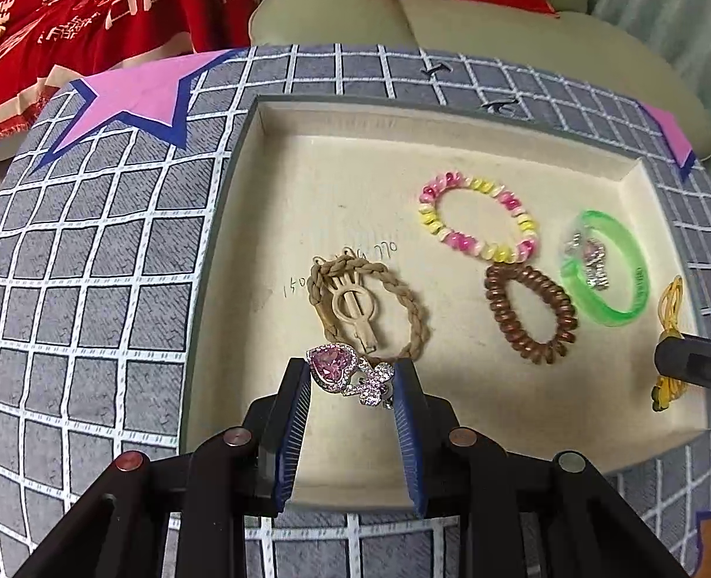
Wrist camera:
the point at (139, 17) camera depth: 44.2 centimetres
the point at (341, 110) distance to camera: 20.2 centimetres
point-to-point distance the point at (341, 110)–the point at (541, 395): 19.9 centimetres
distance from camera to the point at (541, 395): 16.6 centimetres
